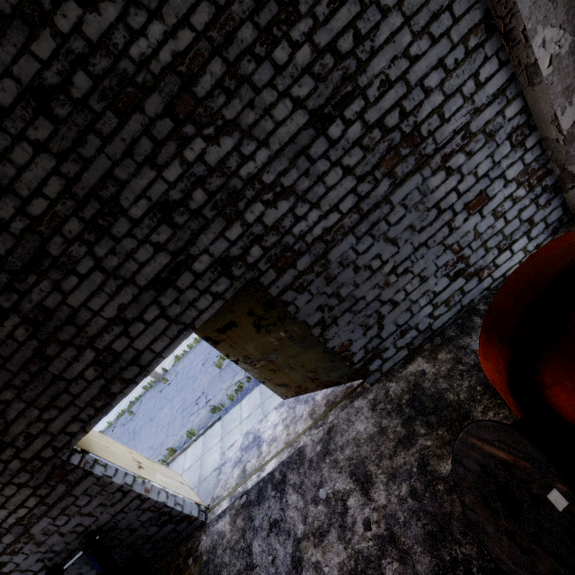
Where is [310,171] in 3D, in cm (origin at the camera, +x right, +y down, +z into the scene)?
(38, -192, 473)

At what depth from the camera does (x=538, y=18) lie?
13.6 ft

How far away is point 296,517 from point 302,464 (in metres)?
0.98

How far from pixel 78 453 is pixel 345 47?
9133 mm

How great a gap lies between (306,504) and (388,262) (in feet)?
16.8

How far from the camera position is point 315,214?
197 inches

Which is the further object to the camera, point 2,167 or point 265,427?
point 265,427

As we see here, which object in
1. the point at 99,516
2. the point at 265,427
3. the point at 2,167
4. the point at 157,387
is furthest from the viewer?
the point at 157,387

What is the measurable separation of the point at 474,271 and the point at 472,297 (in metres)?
0.61

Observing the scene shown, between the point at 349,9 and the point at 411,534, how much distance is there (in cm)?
772

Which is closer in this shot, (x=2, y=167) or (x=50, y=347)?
(x=2, y=167)

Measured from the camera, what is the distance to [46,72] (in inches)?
147

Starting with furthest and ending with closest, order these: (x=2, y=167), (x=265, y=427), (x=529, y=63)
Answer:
(x=265, y=427)
(x=529, y=63)
(x=2, y=167)

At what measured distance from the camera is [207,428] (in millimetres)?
11078

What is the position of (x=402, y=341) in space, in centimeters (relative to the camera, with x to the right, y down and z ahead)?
(253, 120, 635)

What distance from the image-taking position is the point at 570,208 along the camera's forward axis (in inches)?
229

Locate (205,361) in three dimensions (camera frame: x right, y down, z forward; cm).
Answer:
(-461, 415, 1611)

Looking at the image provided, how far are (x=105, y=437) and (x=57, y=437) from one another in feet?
10.9

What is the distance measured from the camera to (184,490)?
26.0 ft

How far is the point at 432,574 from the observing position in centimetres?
391

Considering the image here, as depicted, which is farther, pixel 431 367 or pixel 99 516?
pixel 99 516

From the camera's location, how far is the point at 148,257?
15.7 ft

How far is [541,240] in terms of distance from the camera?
19.7 ft
